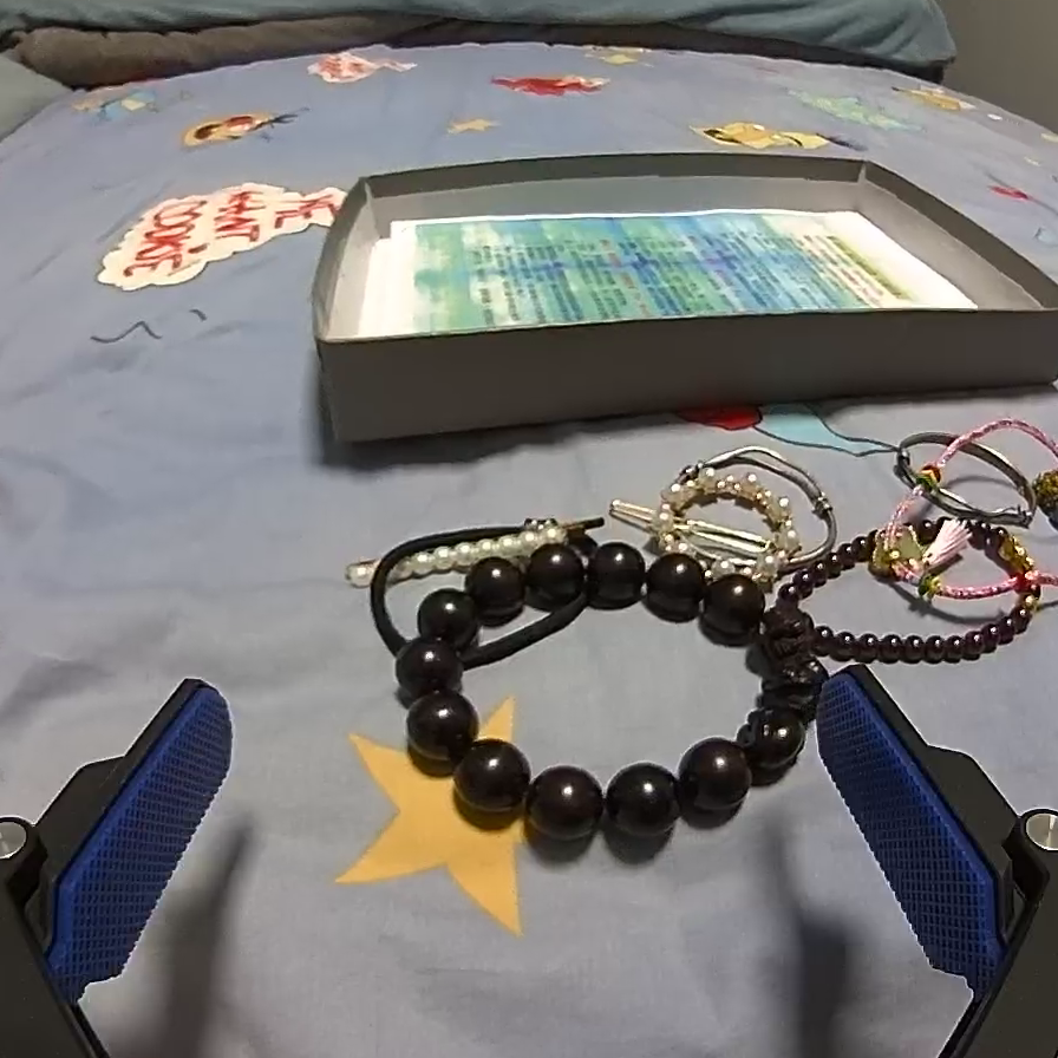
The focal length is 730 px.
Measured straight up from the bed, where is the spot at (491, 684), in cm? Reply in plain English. It's 0.0cm up.
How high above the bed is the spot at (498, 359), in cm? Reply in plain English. Its height is 2.5cm.
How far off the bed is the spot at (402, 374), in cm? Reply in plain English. Its height is 2.3cm.
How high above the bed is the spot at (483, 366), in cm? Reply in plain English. It's 2.3cm up.
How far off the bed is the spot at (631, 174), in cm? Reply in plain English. Its height is 2.1cm.
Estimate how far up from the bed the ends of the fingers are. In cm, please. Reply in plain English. The drop is 2.2cm.
